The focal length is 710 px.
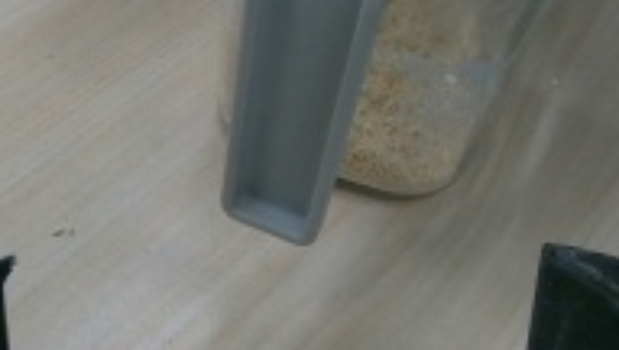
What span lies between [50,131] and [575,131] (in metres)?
0.155

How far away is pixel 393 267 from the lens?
181 mm

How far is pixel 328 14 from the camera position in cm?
12.2

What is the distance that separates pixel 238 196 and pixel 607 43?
0.164 metres

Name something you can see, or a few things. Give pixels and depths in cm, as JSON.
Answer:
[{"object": "jar", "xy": [419, 72], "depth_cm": 16.0}]

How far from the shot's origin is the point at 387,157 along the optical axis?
0.179 metres

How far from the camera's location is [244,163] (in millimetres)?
144

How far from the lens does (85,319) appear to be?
0.157 m

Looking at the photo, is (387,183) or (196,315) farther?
(387,183)

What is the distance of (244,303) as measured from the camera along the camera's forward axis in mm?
167

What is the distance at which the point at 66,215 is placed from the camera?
176 millimetres

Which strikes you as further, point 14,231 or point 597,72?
point 597,72

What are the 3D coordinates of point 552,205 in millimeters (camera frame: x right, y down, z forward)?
(65, 9, 203)

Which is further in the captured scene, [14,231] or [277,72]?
[14,231]

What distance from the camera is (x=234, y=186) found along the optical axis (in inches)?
5.77

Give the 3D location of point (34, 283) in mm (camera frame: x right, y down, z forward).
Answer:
(-66, 26, 161)

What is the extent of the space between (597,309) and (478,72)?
86 millimetres
